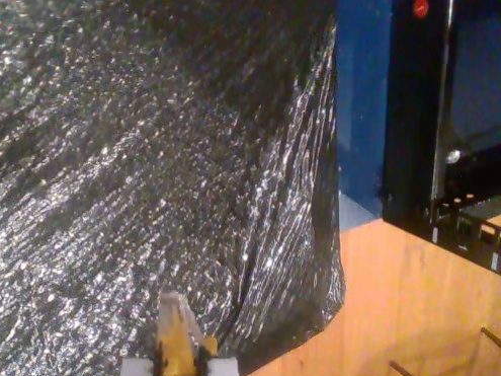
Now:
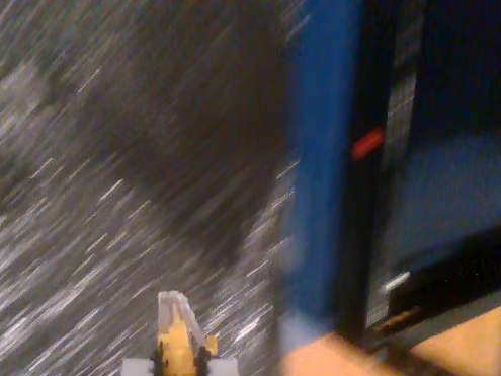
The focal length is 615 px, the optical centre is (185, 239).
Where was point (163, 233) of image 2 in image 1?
[205, 94]
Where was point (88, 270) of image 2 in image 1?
[128, 131]
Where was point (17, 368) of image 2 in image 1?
[62, 230]
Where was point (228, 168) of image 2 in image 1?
[274, 22]
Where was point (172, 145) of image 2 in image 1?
out of view
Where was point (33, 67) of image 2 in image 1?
out of view
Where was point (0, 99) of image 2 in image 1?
out of view
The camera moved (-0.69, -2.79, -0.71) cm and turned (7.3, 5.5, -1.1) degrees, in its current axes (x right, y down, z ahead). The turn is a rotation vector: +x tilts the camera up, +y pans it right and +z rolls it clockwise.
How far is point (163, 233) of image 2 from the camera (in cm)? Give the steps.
Same point in image 1: (205, 94)
Lens distortion: small
Without the rotation = (205, 94) rotated by (-7.3, -5.5, 1.1) degrees = (148, 174)
Disparity in y = 174 − 233 = -59 px
Pixels from centre = 174 − 239 = -65 px
Depth = (focal length × move down − pixels from centre × move ahead) ÷ disparity = (615 × (-2.79) − (-65) × (-0.71)) ÷ (-59) = (-1715.85 − 46.15) ÷ (-59) = -1762 ÷ (-59) = 29.9 cm
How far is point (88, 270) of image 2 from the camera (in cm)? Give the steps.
Same point in image 1: (128, 131)
Lens distortion: small
Without the rotation = (128, 131) rotated by (-7.3, -5.5, 1.1) degrees = (70, 208)
Disparity in y = 208 − 270 = -62 px
Pixels from centre = 208 − 239 = -31 px
Depth = (focal length × move down − pixels from centre × move ahead) ÷ disparity = (615 × (-2.79) − (-31) × (-0.71)) ÷ (-62) = (-1715.85 − 22.01) ÷ (-62) = -1737.86 ÷ (-62) = 28.0 cm
